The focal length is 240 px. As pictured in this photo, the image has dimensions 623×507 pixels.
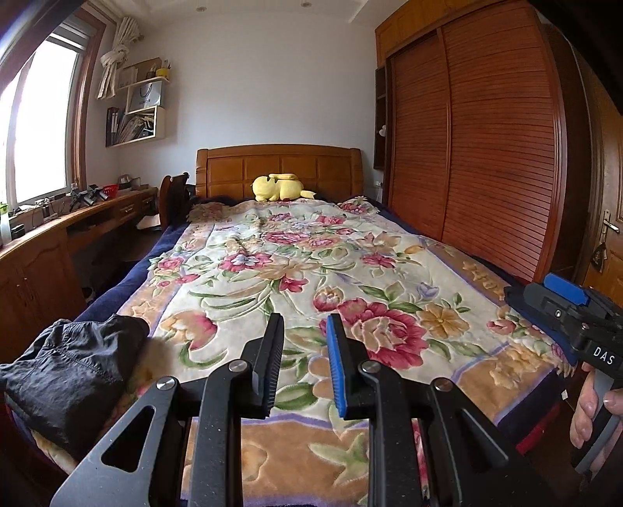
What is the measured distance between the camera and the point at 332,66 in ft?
5.17

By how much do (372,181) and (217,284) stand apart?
179.0cm

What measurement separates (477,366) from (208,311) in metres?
0.65

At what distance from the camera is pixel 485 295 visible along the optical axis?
0.61 metres

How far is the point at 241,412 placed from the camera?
65mm

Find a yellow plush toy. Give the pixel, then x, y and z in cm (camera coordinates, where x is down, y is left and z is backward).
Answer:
(280, 187), at (-52.9, 18.0, -164.1)

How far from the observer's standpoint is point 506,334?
0.45 metres

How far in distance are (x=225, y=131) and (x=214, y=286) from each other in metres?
1.56

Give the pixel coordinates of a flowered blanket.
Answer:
(296,273)

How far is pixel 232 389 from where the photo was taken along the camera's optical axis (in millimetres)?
67

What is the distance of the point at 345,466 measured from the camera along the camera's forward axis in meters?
0.23

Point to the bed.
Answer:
[129,285]

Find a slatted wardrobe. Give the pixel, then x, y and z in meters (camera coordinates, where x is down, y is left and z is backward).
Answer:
(487,156), at (-0.461, -0.785, -0.752)

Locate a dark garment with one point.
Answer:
(74,371)

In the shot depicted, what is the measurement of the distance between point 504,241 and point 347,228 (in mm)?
791

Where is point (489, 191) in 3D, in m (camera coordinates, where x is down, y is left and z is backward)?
(-0.306, -0.788, -0.786)

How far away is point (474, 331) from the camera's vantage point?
49.5 centimetres

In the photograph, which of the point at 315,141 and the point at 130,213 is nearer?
the point at 130,213

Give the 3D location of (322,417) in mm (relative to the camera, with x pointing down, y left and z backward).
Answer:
(237, -25, -317)

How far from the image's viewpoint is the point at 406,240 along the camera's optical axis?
98.7 cm

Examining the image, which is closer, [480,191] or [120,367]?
[120,367]

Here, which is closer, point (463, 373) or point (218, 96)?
point (463, 373)
